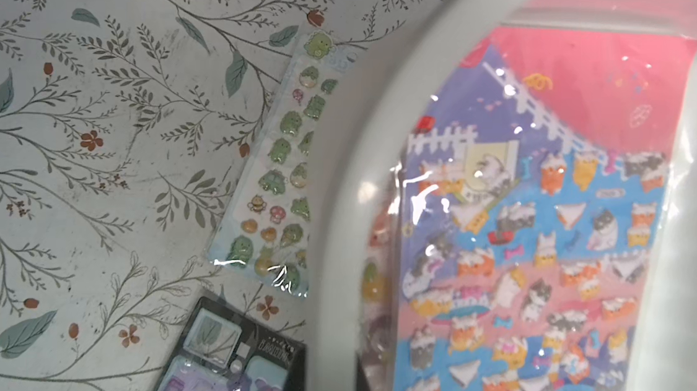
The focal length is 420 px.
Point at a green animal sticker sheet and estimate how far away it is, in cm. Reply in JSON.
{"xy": [259, 244], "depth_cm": 29.4}
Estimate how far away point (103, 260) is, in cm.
27.3
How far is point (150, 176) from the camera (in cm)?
29.7
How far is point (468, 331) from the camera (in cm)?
11.9
